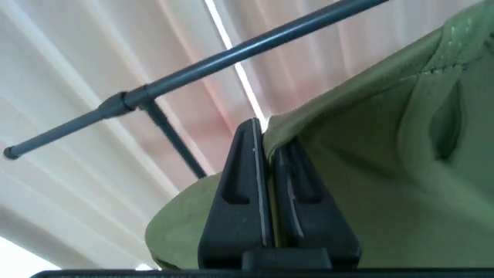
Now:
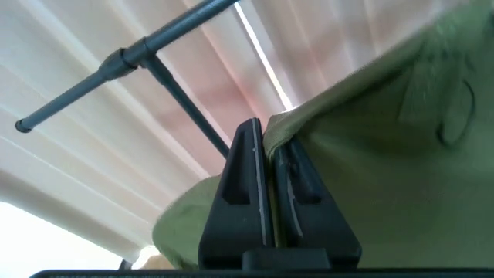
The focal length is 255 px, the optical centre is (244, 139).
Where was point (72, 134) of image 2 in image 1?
[53, 155]
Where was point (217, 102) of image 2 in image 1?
[204, 133]
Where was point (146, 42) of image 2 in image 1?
[146, 89]
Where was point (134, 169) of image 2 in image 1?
[114, 193]
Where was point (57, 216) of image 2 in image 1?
[22, 239]
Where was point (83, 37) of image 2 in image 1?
[79, 65]
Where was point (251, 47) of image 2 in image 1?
[240, 87]
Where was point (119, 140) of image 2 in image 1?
[102, 163]
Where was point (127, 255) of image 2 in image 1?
out of view
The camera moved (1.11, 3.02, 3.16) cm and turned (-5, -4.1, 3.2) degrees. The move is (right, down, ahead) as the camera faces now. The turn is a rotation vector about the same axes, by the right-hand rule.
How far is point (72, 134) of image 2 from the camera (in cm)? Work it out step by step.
Match in image 1: (53, 155)
Lens distortion: small
Corrected for the turn = (53, 155) rotated by (5, 4.1, -3.2) degrees = (81, 142)
Shift in x = 81 - 72 = 9 px, too small to triangulate
Estimated depth ~ 86.9 cm
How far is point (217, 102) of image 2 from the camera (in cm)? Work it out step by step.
Match in image 1: (204, 133)
Lens distortion: small
Corrected for the turn = (204, 133) rotated by (5, 4.1, -3.2) degrees = (221, 113)
Shift in y = 113 - 102 = 11 px
Pixels from centre = 113 - 139 = -26 px
Depth = (focal length * move down - pixels from centre * move ahead) / shift = (255 * 3.02 - (-26) * 3.16) / 11 = (770.1 - (-82.16)) / 11 = 852.26 / 11 = 77.5 cm
